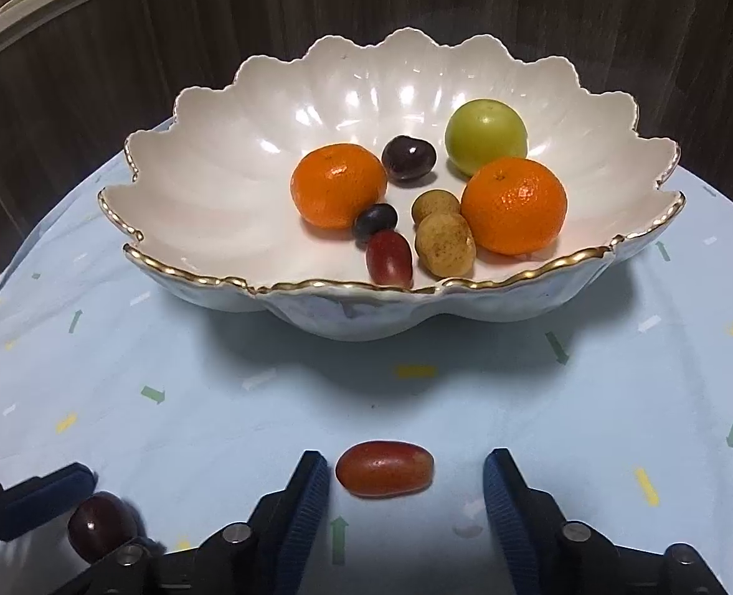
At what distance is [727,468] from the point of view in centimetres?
9.0

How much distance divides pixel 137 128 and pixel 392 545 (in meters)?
0.929

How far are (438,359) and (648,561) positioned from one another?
4.05 inches

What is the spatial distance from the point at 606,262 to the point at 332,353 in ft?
0.341

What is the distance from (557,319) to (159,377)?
6.94 inches

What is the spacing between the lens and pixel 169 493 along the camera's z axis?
117 millimetres

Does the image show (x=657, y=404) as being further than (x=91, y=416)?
No

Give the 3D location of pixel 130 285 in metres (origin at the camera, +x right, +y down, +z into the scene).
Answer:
(-0.136, -0.012, 0.192)

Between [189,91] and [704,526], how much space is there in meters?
0.355

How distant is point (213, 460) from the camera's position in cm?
12.5

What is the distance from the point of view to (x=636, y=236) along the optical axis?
0.332 ft

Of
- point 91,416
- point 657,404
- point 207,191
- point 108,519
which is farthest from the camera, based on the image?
point 207,191

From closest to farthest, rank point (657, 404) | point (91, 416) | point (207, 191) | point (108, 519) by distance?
point (108, 519), point (657, 404), point (91, 416), point (207, 191)

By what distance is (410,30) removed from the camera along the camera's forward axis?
257mm

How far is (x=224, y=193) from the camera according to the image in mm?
214

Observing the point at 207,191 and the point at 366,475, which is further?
the point at 207,191

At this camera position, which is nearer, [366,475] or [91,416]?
[366,475]

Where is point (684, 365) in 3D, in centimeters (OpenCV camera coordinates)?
(13.9, 2.4, 12.5)

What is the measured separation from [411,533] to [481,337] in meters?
0.080

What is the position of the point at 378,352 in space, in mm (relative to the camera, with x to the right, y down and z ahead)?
(5, 21, 148)

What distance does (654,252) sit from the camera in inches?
6.78

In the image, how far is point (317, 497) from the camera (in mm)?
103

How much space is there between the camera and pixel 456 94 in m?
0.255
